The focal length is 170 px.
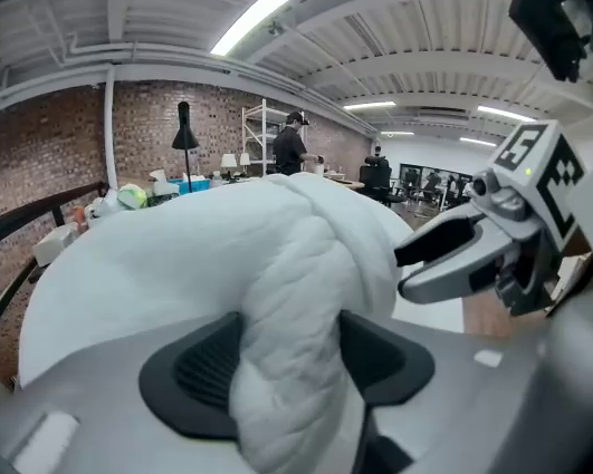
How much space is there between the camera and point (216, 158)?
2485 millimetres

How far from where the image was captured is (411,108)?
3630 mm

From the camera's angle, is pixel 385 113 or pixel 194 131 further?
pixel 385 113

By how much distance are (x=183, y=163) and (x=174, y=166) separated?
0.486 feet

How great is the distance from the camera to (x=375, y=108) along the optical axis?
4.040 metres

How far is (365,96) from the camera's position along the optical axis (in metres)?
3.538

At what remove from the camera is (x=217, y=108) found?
2.179m

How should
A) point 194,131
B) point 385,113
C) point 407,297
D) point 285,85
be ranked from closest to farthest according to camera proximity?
point 407,297 → point 194,131 → point 285,85 → point 385,113

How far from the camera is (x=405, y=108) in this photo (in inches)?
146.21

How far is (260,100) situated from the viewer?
105.00 inches

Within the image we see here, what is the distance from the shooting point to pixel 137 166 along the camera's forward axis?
5.426ft

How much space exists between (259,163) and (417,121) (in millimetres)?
4996

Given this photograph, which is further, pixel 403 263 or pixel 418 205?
pixel 418 205

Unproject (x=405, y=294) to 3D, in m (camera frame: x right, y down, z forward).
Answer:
(0.090, 0.048, 0.123)

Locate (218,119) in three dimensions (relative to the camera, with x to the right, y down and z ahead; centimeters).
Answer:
(-126.7, -194.1, 226.7)

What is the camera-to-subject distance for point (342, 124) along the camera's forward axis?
4.648m

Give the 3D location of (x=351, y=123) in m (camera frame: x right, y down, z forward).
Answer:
(1.865, -3.759, 4.862)

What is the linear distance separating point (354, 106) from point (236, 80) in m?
2.694

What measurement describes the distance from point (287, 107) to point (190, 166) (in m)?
2.466

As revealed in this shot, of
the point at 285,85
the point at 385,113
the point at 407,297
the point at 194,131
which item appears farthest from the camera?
the point at 385,113

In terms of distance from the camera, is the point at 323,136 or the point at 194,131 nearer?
the point at 194,131

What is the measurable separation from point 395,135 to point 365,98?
7.718ft

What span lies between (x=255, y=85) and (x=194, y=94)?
3.851 feet
